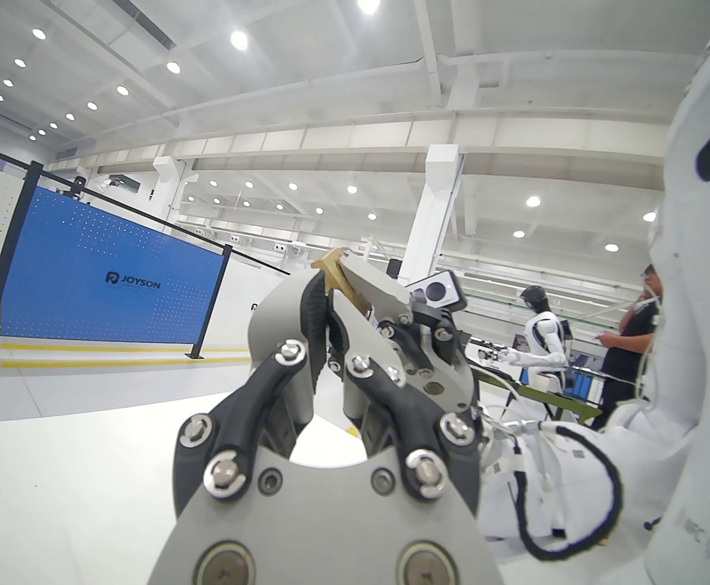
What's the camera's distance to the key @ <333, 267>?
0.6ft
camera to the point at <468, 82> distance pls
12.8ft
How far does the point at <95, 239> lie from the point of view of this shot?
5.4ft
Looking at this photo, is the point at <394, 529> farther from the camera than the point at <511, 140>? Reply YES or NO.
NO
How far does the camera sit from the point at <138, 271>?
6.2ft
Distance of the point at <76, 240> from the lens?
5.1ft
